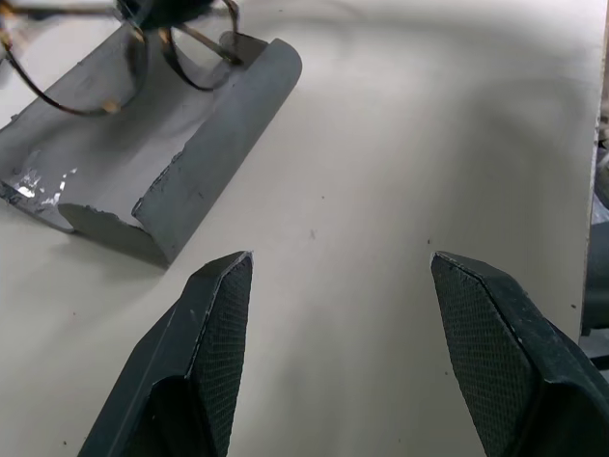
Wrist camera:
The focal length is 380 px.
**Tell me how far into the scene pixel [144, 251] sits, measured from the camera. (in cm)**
18cm

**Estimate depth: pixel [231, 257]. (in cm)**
10cm

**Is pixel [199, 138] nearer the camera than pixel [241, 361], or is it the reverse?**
Pixel [241, 361]

